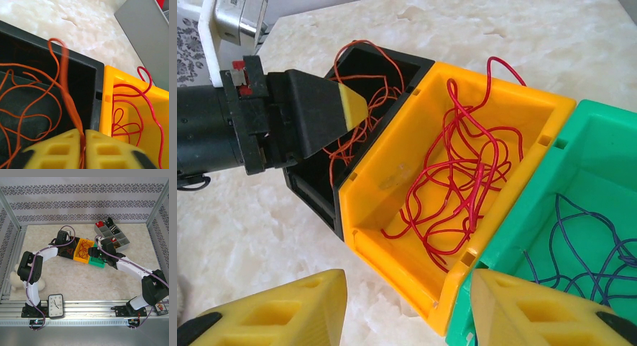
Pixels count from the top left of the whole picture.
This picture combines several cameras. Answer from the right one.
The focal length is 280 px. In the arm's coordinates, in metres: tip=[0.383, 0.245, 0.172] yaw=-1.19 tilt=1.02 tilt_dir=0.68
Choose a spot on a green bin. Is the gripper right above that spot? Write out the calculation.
Green bin: pixel (601, 137)
Going straight down, the gripper lands at: (495, 309)
Offset right in the picture ≈ 0.091 m
Offset up in the picture ≈ 0.091 m
Picture right, in the arm's axes = (cos(yaw), sin(yaw)) = (cos(-1.19), sin(-1.19)) = (0.372, -0.928)
Picture up, in the arm's axes = (-sin(yaw), cos(yaw)) = (0.928, 0.372)
Move = offset right * picture right + offset up * picture up = 0.091 * (0.372, -0.928) + 0.091 * (0.928, 0.372) = (0.118, -0.051) m
New position = tip + move = (0.383, 0.245) + (0.118, -0.051) = (0.501, 0.194) m
Distance to move = sqrt(0.118^2 + (-0.051)^2) = 0.129 m
Lined up (within 0.02 m)? 0.129 >= 0.02, so no
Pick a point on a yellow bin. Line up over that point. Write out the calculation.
Yellow bin: pixel (392, 173)
Going straight down, the gripper lands at: (495, 309)
Offset right in the picture ≈ -0.063 m
Offset up in the picture ≈ 0.108 m
Picture right, in the arm's axes = (cos(yaw), sin(yaw)) = (cos(-1.19), sin(-1.19)) = (0.372, -0.928)
Picture up, in the arm's axes = (-sin(yaw), cos(yaw)) = (0.928, 0.372)
Move = offset right * picture right + offset up * picture up = -0.063 * (0.372, -0.928) + 0.108 * (0.928, 0.372) = (0.077, 0.099) m
New position = tip + move = (0.383, 0.245) + (0.077, 0.099) = (0.460, 0.344) m
Distance to move = sqrt(0.077^2 + 0.099^2) = 0.125 m
Lined up before the move (within 0.02 m)? 0.125 >= 0.02, so no
